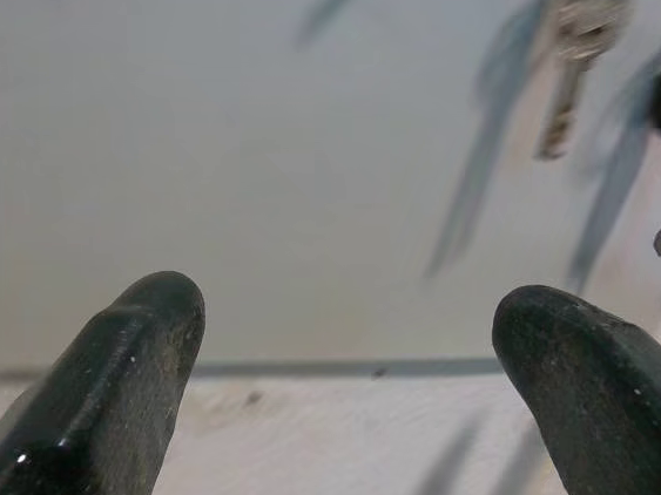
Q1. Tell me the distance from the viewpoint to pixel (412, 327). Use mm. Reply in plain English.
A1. Pixel (412, 327) is at a depth of 178 mm.

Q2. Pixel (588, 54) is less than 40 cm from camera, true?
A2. yes

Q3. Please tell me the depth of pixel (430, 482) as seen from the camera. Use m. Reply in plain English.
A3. The depth of pixel (430, 482) is 0.221 m.

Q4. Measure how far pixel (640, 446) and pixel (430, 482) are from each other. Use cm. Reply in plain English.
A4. Taking depth into account, pixel (640, 446) and pixel (430, 482) are 18.0 cm apart.

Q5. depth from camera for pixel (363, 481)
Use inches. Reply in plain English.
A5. The distance between the lens and pixel (363, 481) is 8.1 in.

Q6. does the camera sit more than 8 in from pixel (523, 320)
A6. no

